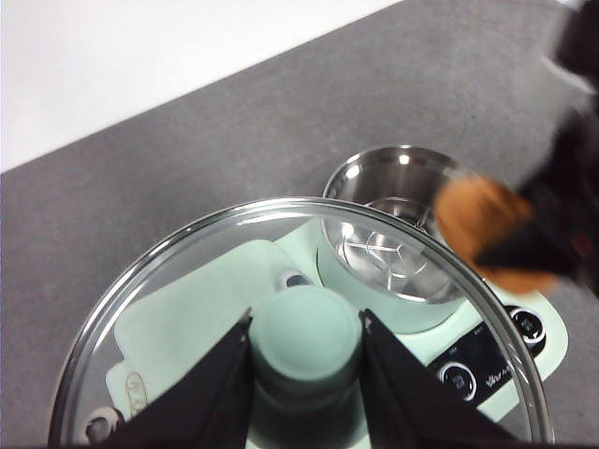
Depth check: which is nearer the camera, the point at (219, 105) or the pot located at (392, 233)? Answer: The pot located at (392, 233)
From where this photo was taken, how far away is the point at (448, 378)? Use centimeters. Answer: Approx. 35.4 centimeters
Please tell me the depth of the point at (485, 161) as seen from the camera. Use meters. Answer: Approx. 0.581 meters
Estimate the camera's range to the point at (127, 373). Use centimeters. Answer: Approx. 14.5 centimeters
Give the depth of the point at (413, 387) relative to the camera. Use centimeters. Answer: Approx. 8.1 centimeters
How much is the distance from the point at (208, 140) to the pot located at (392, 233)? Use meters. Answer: Approx. 0.462 meters
